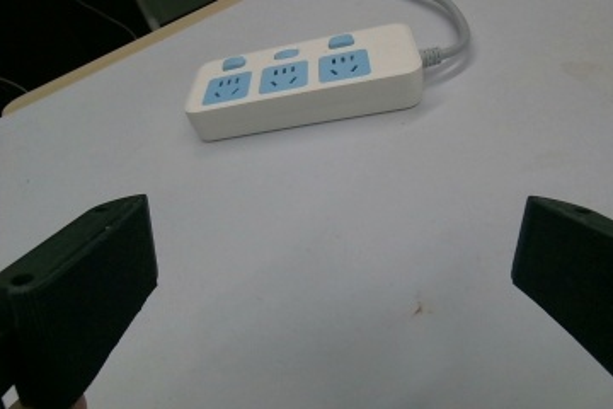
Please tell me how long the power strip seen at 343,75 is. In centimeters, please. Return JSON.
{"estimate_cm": 16.4}

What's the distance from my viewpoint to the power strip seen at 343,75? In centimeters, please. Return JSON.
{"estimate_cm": 24.3}

